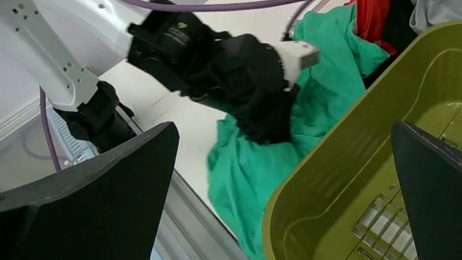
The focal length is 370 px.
Left/right offset of the green fabric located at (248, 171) with respect to the end effector, in inches? Answer: left 2.0
Going 5 in along the direction the fingers point: short of the green fabric still? Answer: yes
